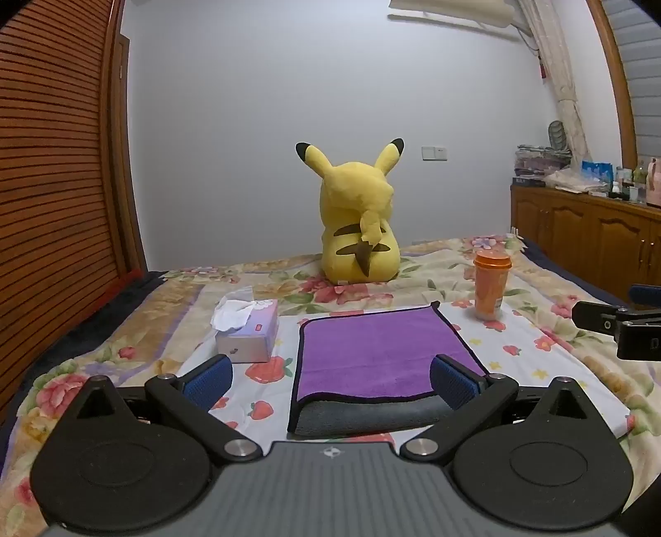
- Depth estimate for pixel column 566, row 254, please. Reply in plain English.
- The camera is 1.38 metres from pixel column 566, row 254.
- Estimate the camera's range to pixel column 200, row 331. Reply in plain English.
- Around 0.66 metres.
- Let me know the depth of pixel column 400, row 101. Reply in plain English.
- Roughly 1.64 metres from the viewpoint.
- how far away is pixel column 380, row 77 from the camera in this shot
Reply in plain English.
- Close to 1.58 metres.
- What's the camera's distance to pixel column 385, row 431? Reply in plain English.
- I'd estimate 0.35 metres.
